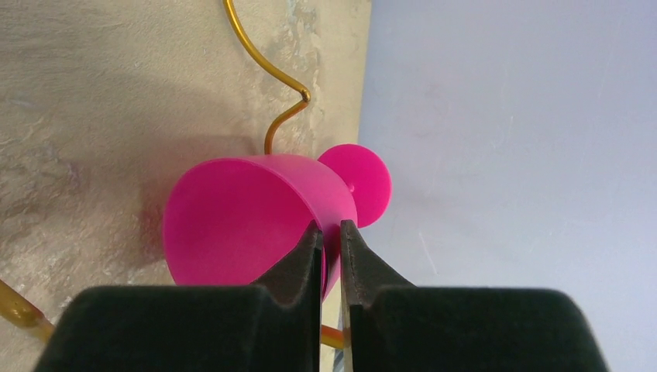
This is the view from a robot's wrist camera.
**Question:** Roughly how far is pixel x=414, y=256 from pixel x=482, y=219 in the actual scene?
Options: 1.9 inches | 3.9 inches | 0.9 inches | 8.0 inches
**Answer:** 3.9 inches

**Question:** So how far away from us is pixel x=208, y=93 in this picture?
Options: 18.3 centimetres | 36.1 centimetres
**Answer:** 18.3 centimetres

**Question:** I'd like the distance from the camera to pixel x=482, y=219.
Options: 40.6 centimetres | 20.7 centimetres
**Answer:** 40.6 centimetres

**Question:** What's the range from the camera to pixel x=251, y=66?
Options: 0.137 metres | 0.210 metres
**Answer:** 0.210 metres

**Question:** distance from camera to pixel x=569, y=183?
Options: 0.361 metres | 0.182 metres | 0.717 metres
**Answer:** 0.361 metres

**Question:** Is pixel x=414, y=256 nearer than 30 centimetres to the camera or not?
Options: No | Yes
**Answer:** No

